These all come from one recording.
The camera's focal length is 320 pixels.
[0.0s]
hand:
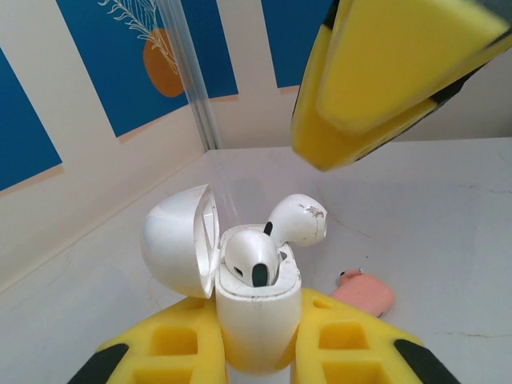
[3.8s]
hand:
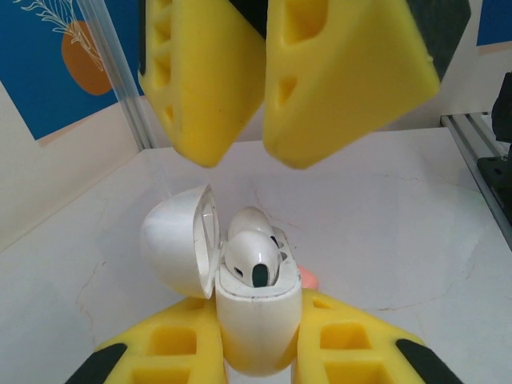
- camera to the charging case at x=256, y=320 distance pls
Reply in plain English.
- 6.5 centimeters.
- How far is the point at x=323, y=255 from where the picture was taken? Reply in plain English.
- About 35.8 centimeters.
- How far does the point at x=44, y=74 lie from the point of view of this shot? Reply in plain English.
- Estimated at 62.1 centimeters.
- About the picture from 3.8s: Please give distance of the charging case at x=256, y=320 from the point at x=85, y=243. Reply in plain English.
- Around 50.0 centimeters, point to point.
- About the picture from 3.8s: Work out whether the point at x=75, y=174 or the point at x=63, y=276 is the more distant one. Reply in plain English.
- That's the point at x=75, y=174.
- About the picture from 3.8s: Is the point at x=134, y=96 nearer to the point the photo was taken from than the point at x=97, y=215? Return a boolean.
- false
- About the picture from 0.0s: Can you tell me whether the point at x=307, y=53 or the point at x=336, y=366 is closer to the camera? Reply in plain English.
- The point at x=336, y=366.
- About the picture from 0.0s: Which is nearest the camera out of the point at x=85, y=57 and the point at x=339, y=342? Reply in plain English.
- Pretty sure it's the point at x=339, y=342.
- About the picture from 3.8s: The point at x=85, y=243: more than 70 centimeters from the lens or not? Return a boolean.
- false
